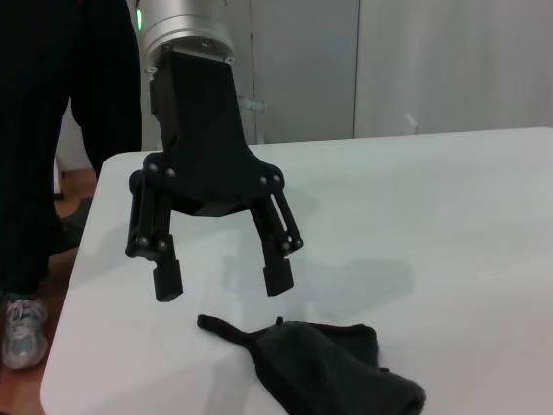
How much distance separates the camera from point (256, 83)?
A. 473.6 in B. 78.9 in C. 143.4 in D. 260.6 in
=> B. 78.9 in
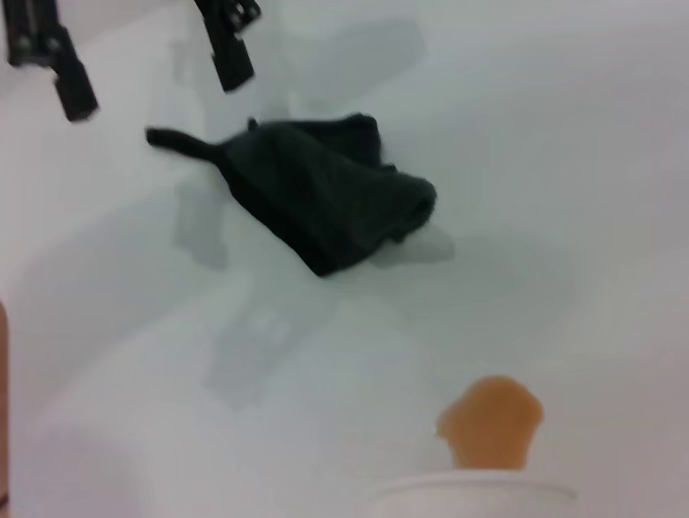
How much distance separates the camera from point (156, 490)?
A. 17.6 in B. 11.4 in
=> B. 11.4 in
